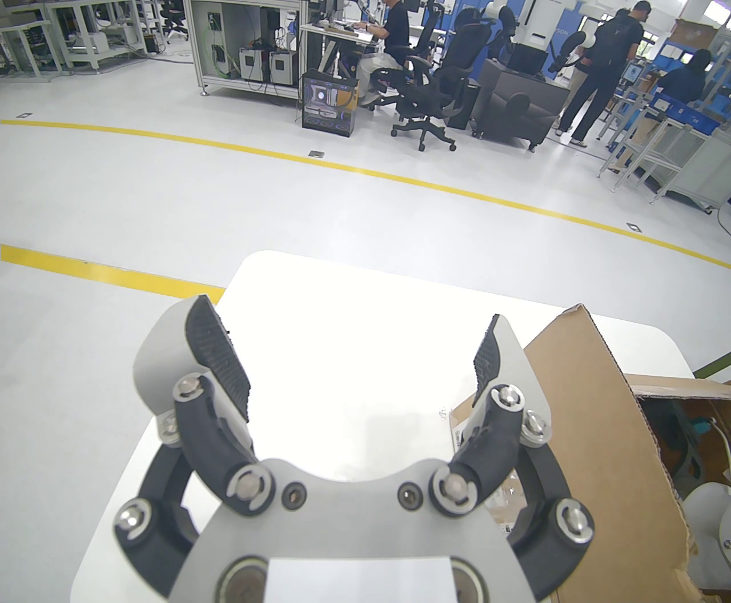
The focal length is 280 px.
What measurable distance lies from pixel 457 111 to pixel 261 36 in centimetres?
215.6

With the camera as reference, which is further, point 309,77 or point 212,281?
point 309,77

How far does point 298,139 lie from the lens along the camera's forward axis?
2.262m

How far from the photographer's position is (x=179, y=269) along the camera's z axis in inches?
50.53

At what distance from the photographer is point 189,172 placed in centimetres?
176.5

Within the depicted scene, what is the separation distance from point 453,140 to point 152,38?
447.8 centimetres

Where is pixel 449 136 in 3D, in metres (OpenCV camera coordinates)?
(0.956, -1.751, 2.776)

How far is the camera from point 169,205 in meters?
1.540

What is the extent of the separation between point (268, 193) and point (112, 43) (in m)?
3.962

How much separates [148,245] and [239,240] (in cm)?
44.1

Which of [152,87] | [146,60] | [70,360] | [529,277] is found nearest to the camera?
[70,360]

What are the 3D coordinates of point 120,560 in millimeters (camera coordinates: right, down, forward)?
(-251, 271, 256)

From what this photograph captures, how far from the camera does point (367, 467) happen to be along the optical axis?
0.352 m

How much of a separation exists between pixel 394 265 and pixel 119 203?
5.325ft

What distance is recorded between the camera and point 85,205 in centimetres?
145.6

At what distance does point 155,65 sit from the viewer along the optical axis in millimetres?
3051

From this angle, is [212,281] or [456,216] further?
[456,216]

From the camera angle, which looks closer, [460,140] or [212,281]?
[212,281]

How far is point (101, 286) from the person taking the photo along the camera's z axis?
117.3 cm

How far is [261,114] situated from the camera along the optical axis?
97.36 inches

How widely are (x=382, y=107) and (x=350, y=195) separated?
1.925 metres

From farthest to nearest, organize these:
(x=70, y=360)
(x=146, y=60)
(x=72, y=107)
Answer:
(x=146, y=60) → (x=72, y=107) → (x=70, y=360)

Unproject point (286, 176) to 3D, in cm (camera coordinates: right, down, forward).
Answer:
(-49.0, -89.2, 188.0)
